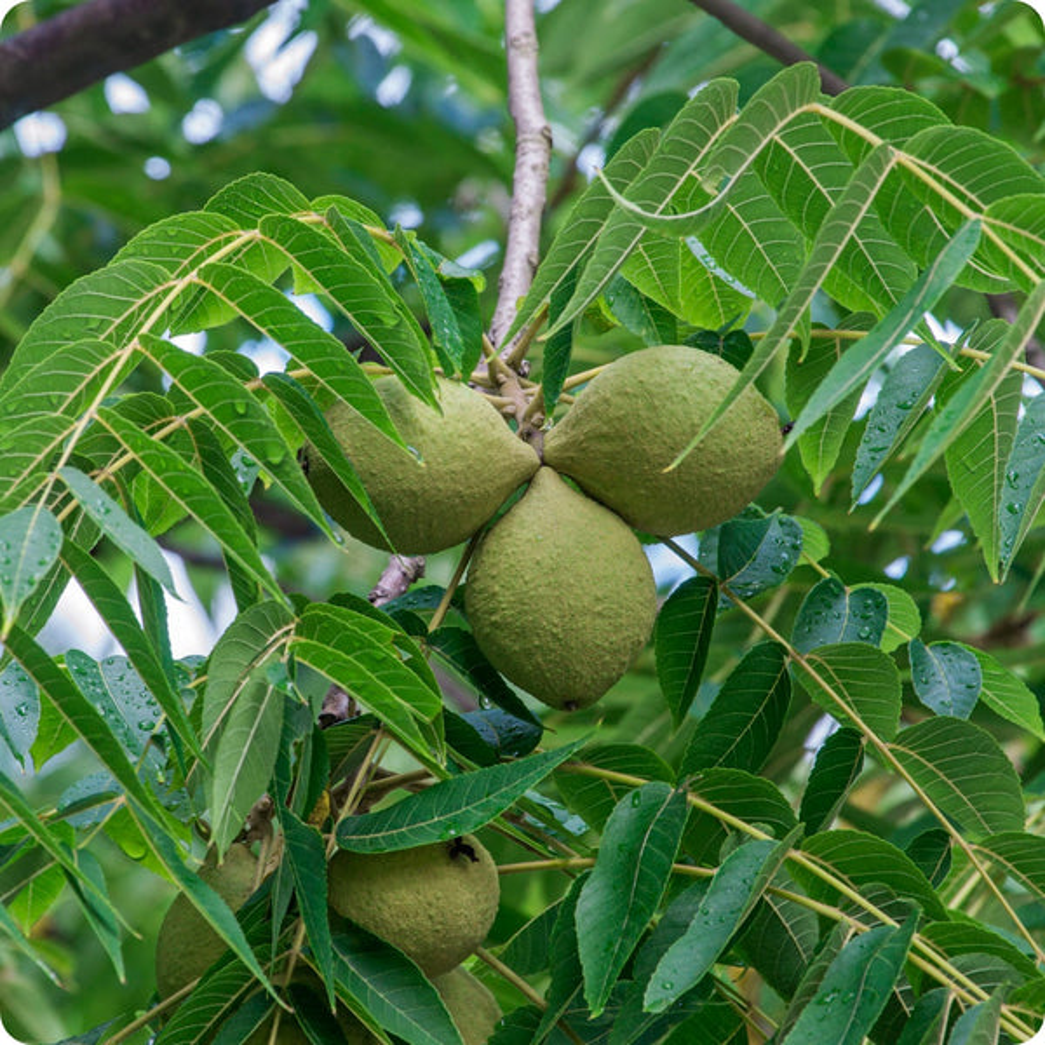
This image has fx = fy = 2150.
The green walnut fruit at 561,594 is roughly five centimetres across.
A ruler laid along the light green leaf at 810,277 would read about nine centimetres.
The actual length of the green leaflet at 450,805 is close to six centimetres.
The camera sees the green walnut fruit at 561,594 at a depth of fifty-eight centimetres.
